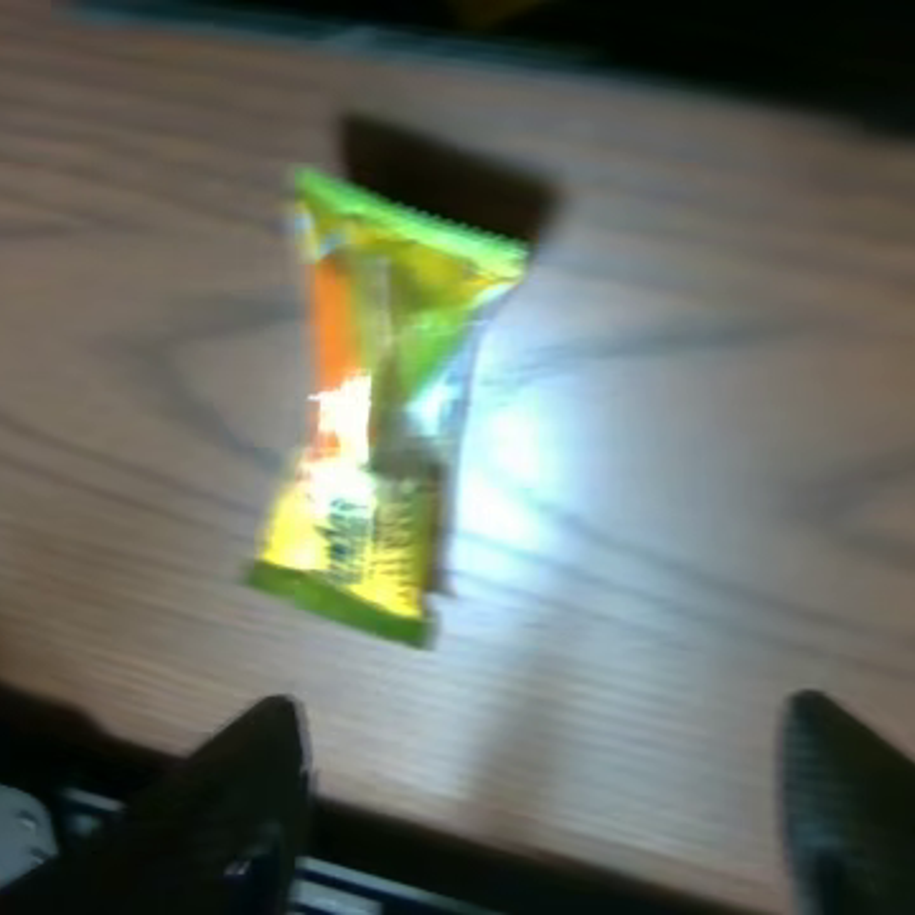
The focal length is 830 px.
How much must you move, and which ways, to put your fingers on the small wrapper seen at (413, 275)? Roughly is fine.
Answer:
Left by 3cm; up by 3cm; forward by 11cm.
